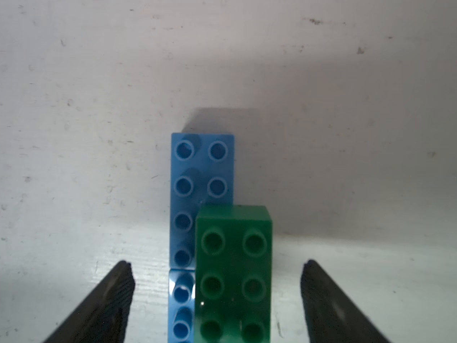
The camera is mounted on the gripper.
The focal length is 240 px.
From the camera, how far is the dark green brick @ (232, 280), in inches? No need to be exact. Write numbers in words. Four inches
